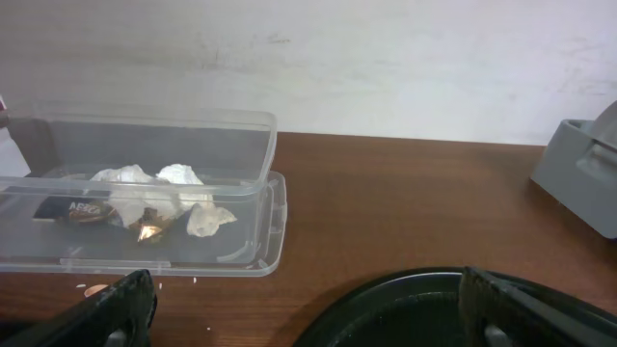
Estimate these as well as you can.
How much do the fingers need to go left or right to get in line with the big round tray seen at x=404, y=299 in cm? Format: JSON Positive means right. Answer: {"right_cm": 9.1}
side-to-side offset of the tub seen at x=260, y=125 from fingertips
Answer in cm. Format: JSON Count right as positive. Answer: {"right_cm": -6.4}
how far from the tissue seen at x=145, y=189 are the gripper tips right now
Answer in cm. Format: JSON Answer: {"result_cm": 20.9}
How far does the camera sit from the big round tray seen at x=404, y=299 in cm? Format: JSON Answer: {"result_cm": 29.6}
